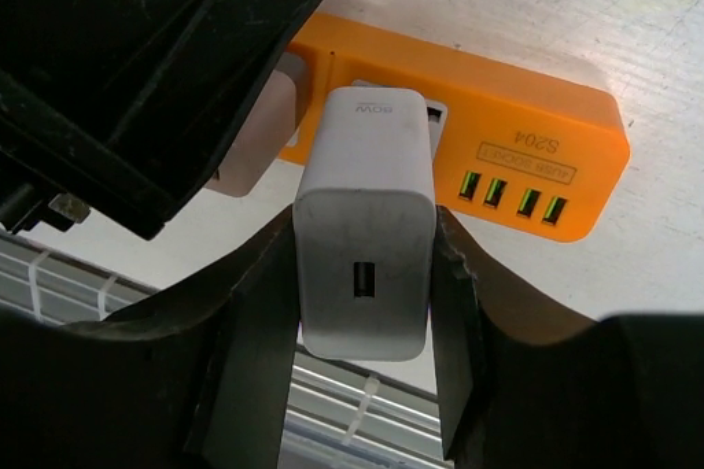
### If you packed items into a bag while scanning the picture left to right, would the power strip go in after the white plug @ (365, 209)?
yes

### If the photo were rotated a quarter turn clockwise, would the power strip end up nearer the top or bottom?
bottom

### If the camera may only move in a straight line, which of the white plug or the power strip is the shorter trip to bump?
the white plug

